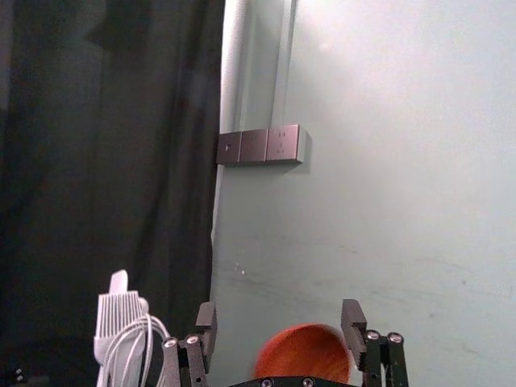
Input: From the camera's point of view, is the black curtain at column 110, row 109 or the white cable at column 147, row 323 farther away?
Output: The black curtain.
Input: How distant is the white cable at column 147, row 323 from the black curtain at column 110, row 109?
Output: Roughly 689 millimeters.
